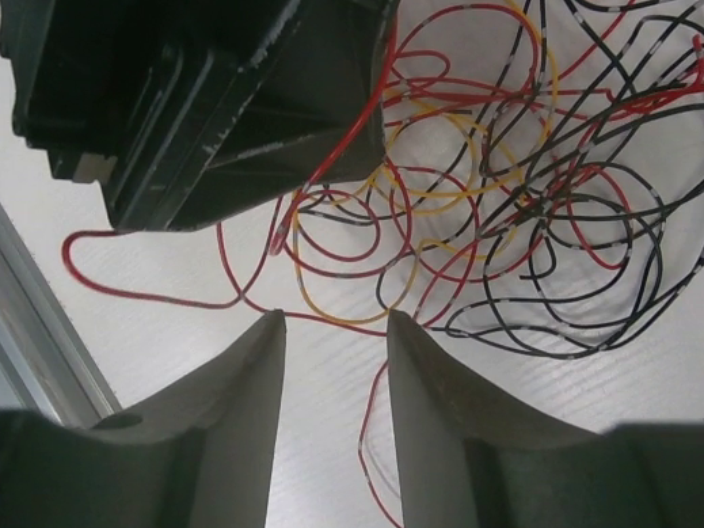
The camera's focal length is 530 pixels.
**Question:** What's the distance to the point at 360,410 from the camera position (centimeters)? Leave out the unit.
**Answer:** 22.7

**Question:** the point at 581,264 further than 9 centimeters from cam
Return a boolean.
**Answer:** true

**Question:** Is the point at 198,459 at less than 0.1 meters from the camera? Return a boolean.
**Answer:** true

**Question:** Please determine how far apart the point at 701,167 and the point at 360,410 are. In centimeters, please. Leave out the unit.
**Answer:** 15.7

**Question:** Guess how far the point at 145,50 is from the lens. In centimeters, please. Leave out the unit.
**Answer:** 8.8

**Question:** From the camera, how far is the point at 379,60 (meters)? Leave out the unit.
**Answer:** 0.111

